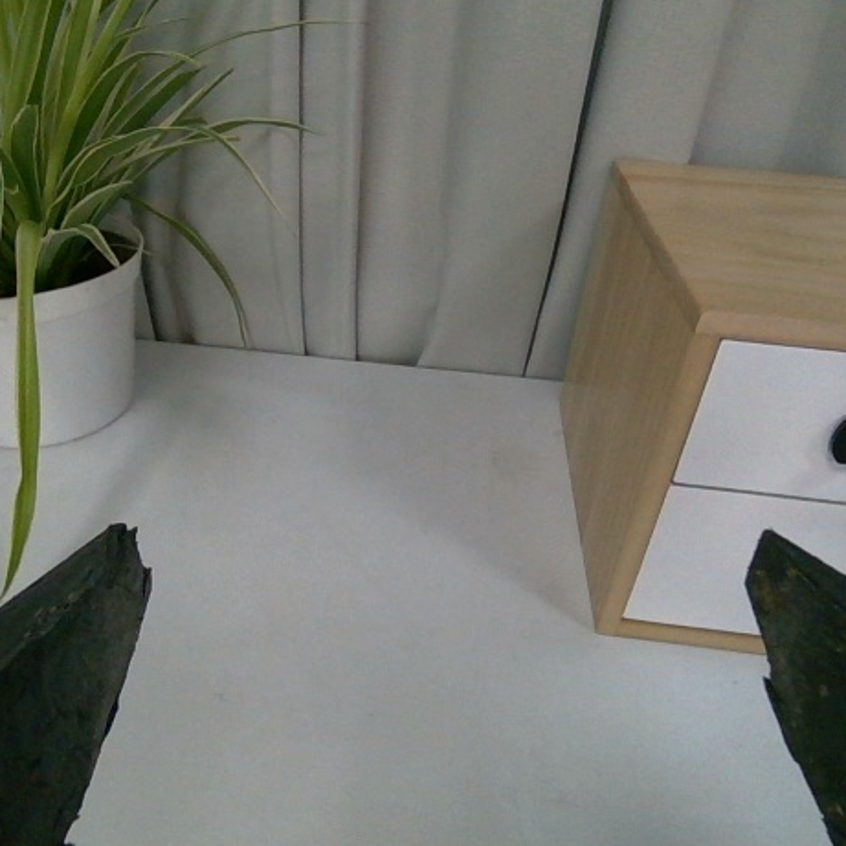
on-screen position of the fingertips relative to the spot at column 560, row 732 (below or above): above
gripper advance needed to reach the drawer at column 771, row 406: 21.0 cm
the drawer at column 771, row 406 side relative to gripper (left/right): right
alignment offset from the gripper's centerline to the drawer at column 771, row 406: right: 17.3 cm, down: 9.2 cm
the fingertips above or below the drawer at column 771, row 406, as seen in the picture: below
